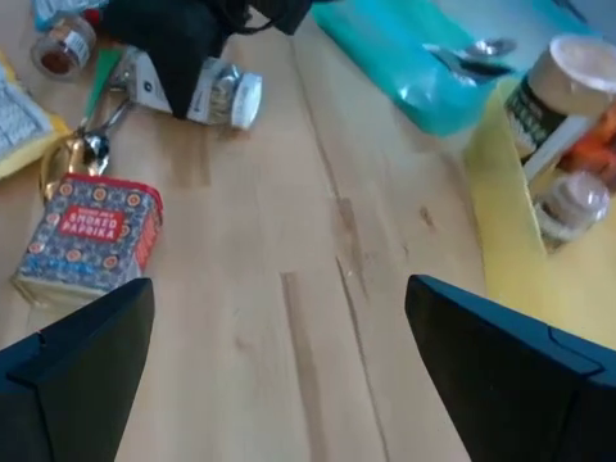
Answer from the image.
Right now, the jar located at (227, 95) is twenty-six centimetres from the gripper tips.
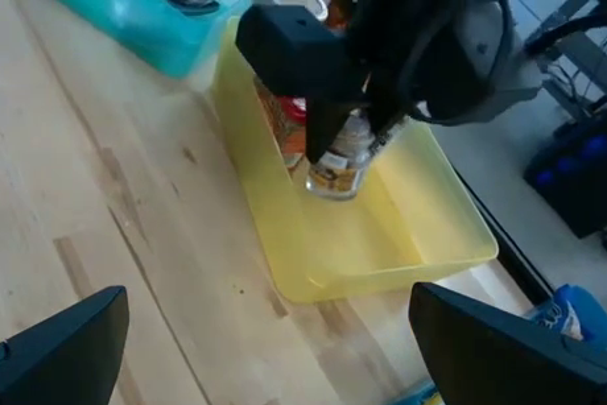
Right now, the yellow plastic bin located at (399, 231) is thirty-four centimetres from the gripper tips.
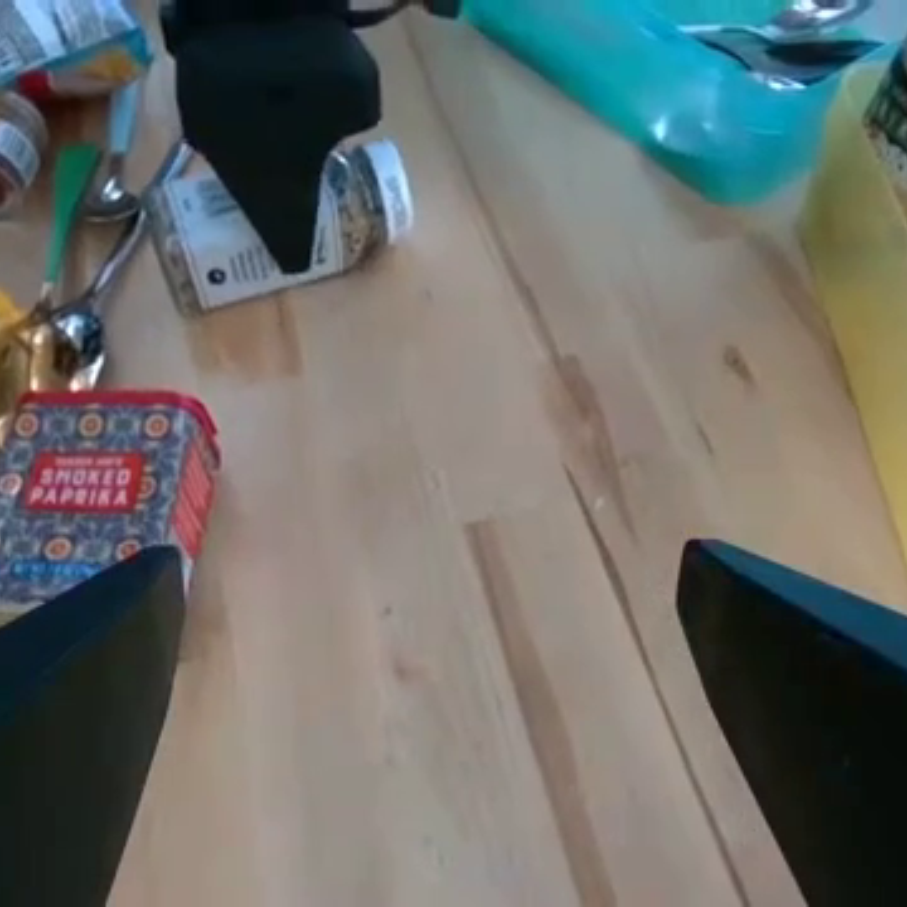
Right now, the red paprika tin located at (89, 505) is eighteen centimetres from the gripper tips.
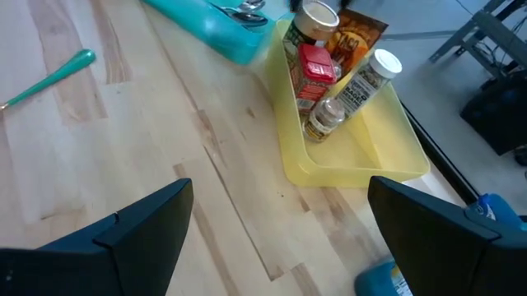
Right now, the orange packet is thirty-seven centimetres from the gripper tips.
